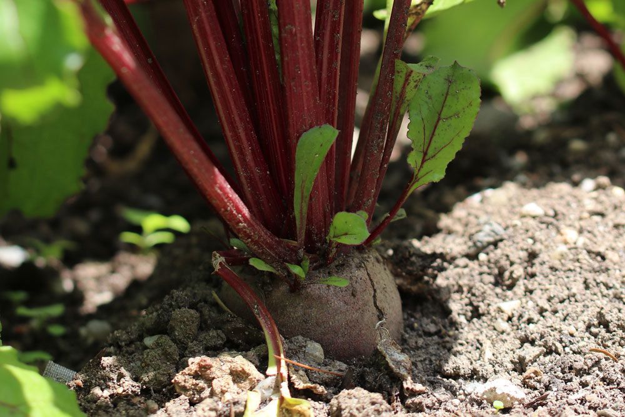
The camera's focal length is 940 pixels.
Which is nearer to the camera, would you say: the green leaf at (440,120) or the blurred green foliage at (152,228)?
green leaf
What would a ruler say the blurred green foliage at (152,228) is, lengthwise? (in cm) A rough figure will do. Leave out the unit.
4
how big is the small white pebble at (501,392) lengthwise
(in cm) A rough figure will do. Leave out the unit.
2
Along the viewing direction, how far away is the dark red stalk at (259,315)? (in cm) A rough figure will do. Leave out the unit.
41
